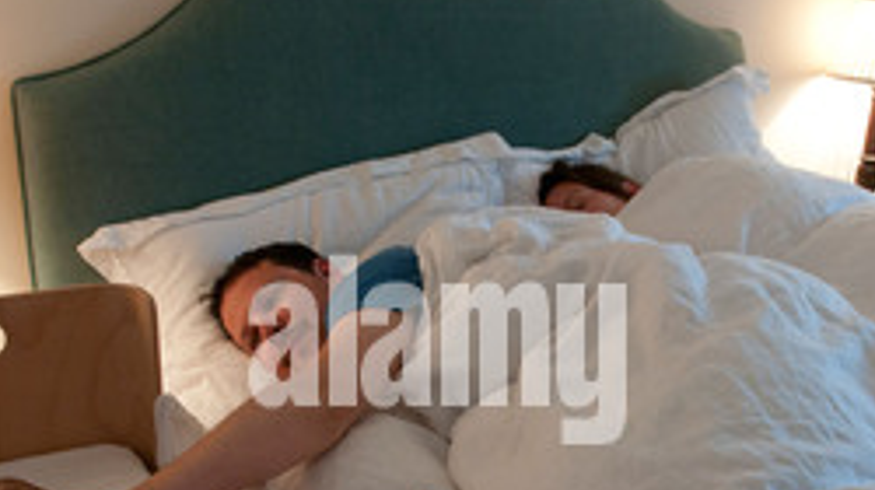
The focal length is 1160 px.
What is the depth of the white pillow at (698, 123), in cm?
229.1
